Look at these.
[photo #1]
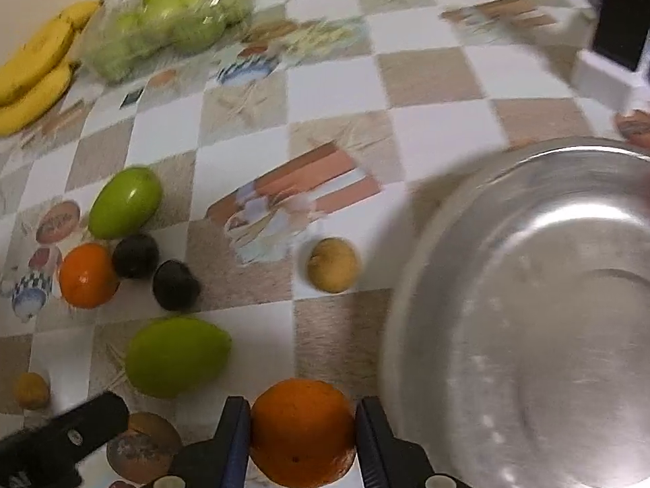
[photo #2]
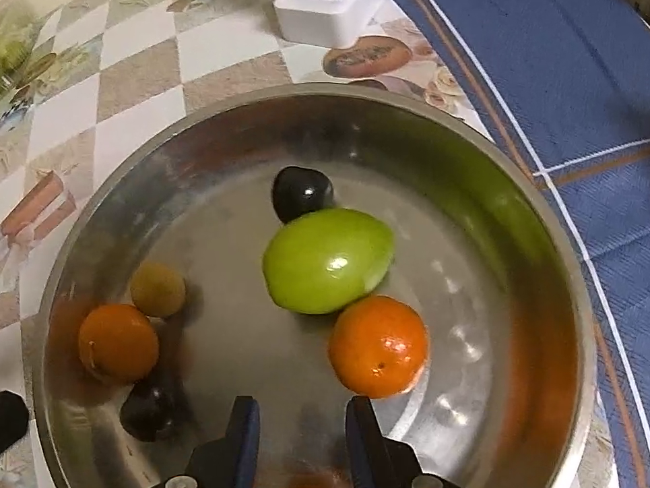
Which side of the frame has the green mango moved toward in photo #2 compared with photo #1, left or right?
right
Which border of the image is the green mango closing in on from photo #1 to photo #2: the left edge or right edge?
right edge
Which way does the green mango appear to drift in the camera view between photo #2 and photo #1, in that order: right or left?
left
